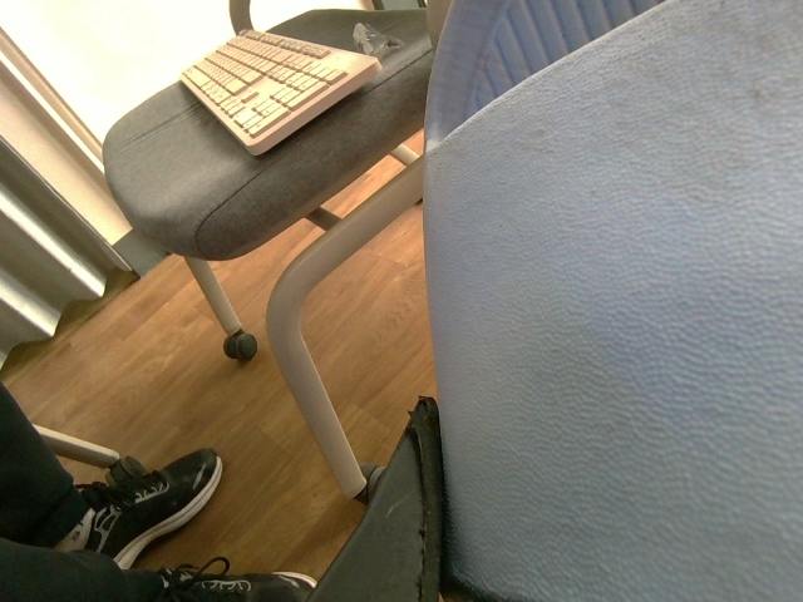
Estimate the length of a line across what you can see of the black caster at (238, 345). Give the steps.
True span: about 5.7 cm
Opposite edges: (223, 345), (256, 345)
Apparent span = 256 - 223 = 33 px
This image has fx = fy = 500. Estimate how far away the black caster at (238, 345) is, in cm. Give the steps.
Distance from the camera = focal length * true span / apparent span = 500 * 5.7 / 33 = 86.4 cm
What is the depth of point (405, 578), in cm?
6.0
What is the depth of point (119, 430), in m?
0.936
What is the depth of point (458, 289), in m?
0.076
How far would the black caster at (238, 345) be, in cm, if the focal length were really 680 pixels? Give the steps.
Distance from the camera = focal length * true span / apparent span = 680 * 5.7 / 33 = 117.5 cm
